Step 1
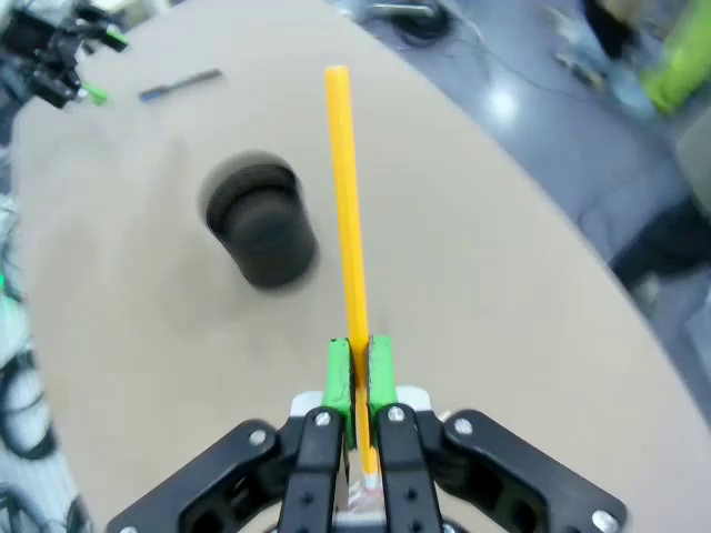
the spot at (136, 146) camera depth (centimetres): 46.0
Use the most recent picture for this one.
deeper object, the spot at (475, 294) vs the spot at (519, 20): spot at (519, 20)
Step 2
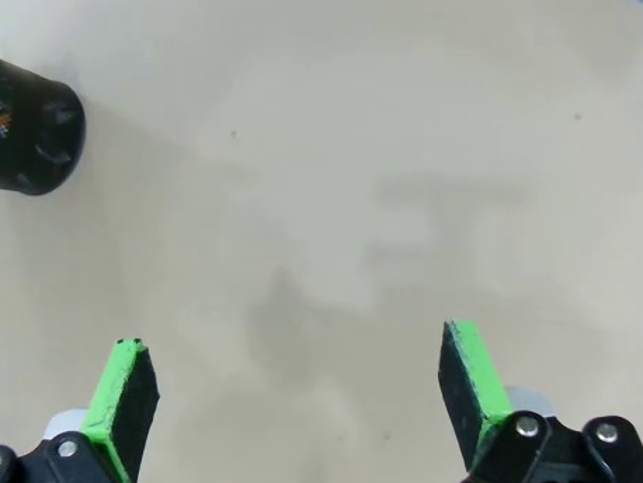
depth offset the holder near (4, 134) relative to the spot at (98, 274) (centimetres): -6.5
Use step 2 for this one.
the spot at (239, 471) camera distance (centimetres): 28.8
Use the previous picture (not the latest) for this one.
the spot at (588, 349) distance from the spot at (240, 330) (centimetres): 33.6
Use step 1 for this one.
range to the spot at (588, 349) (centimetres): 34.2
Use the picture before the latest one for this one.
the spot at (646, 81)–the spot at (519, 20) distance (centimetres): 81.6
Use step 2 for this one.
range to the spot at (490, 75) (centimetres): 26.6
